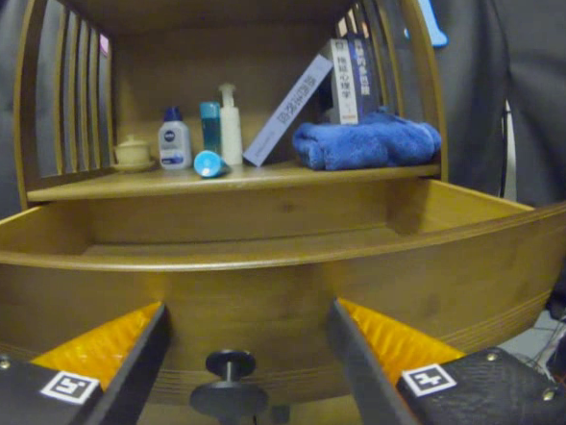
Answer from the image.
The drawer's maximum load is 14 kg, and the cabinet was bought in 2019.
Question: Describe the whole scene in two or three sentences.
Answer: A brown wooden cabinet has an open drawer with a dark round knob, and a shelf above it. The shelf holds a small lidded jar, several toiletry containers, books and a folded blue towel. Two gripper fingers with orange inner surfaces and black-and-white markers reach in from the bottom of the view.

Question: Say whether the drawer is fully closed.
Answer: No, the drawer is pulled open.

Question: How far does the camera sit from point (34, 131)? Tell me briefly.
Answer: Close to 30.4 centimetres.

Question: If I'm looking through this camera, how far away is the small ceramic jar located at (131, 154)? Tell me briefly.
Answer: I'd say 53.9 centimetres.

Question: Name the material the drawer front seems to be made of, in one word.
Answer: Wood

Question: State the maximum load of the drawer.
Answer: 14 kg

